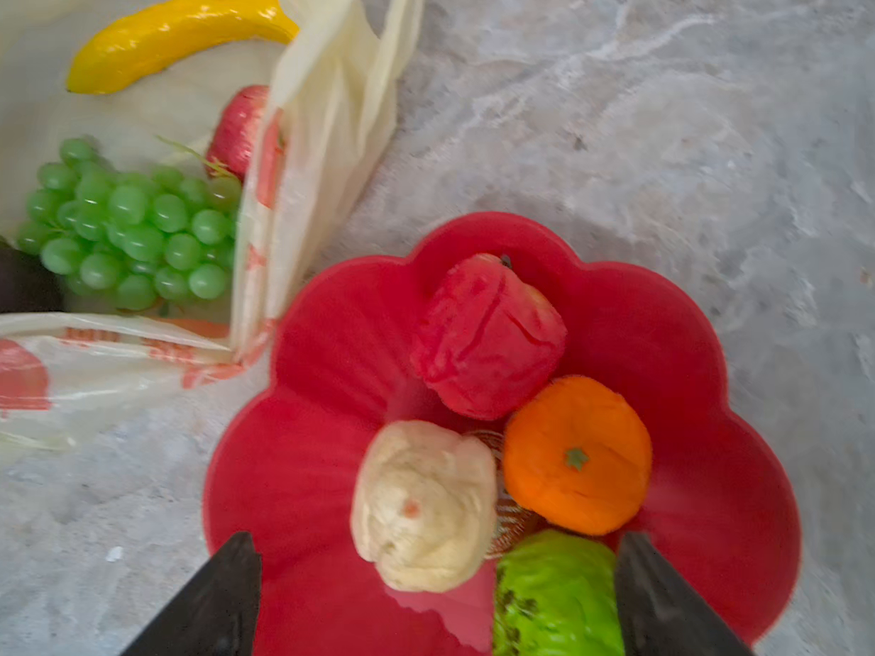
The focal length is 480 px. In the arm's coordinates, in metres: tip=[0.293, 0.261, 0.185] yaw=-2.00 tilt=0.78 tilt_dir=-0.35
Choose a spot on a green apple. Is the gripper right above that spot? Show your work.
Green apple: at (558, 611)
Going straight down, the gripper lands at: (456, 499)
Gap right in the image: about 0.037 m
Gap up in the image: about -0.036 m
Image right, in the arm's axes = (cos(yaw), sin(yaw)) = (cos(-2.00), sin(-2.00)) = (-0.416, -0.909)
Image up, in the arm's axes = (-sin(yaw), cos(yaw)) = (0.909, -0.416)
Move = gap right * image right + gap up * image up = 0.037 * (-0.416, -0.909) + (-0.036) * (0.909, -0.416) = (-0.048, -0.019) m
New position = tip + move = (0.293, 0.261) + (-0.048, -0.019) = (0.245, 0.242) m
Distance to move = sqrt((-0.048)^2 + (-0.019)^2) = 0.052 m
Lined up (within 0.02 m)? 0.052 >= 0.02, so no
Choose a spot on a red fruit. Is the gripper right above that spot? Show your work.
Red fruit: at (487, 335)
Going straight down, the gripper lands at: (456, 499)
Gap right in the image: about 0.013 m
Gap up in the image: about 0.062 m
Image right, in the arm's axes = (cos(yaw), sin(yaw)) = (cos(-2.00), sin(-2.00)) = (-0.416, -0.909)
Image up, in the arm's axes = (-sin(yaw), cos(yaw)) = (0.909, -0.416)
Move = gap right * image right + gap up * image up = 0.013 * (-0.416, -0.909) + 0.062 * (0.909, -0.416) = (0.051, -0.038) m
New position = tip + move = (0.293, 0.261) + (0.051, -0.038) = (0.344, 0.223) m
Distance to move = sqrt(0.051^2 + (-0.038)^2) = 0.064 m
Lined up (within 0.02 m)? 0.064 >= 0.02, so no
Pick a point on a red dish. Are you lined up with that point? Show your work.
Red dish: at (670, 348)
Going straight down, the gripper lands at: (456, 499)
Gap right in the image: about 0.105 m
Gap up in the image: about 0.062 m
Image right, in the arm's axes = (cos(yaw), sin(yaw)) = (cos(-2.00), sin(-2.00)) = (-0.416, -0.909)
Image up, in the arm's axes = (-sin(yaw), cos(yaw)) = (0.909, -0.416)
Move = gap right * image right + gap up * image up = 0.105 * (-0.416, -0.909) + 0.062 * (0.909, -0.416) = (0.013, -0.121) m
New position = tip + move = (0.293, 0.261) + (0.013, -0.121) = (0.306, 0.140) m
Distance to move = sqrt(0.013^2 + (-0.121)^2) = 0.122 m
Lined up (within 0.02 m)? 0.122 >= 0.02, so no
